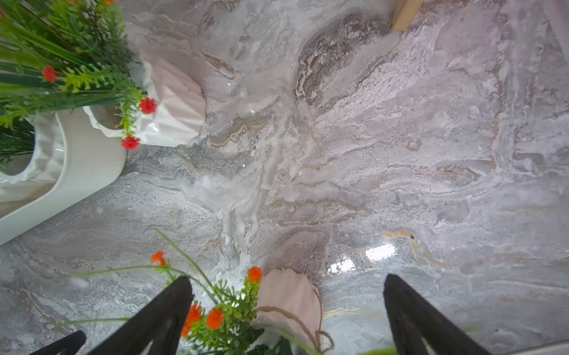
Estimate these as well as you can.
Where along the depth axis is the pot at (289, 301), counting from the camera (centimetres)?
18.6 centimetres

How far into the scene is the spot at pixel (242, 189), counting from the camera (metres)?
0.251 metres

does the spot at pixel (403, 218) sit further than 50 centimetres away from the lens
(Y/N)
N

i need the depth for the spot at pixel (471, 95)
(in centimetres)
20.2 centimetres

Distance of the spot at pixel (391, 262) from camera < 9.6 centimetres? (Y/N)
N

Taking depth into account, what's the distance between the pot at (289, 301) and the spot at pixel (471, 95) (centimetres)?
26.2 centimetres

